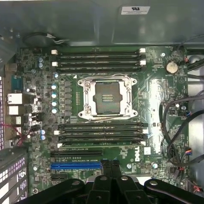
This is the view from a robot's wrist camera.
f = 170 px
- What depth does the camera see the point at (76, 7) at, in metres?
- It's about 0.180m away.
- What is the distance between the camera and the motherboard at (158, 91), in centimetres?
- Roughly 29.8cm from the viewpoint.
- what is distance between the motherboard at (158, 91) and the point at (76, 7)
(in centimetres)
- I'd say 19.3cm.
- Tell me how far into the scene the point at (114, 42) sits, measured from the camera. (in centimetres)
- 28.7cm or so.
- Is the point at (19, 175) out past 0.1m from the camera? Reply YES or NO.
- YES.
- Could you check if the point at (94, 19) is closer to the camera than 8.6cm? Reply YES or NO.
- NO.
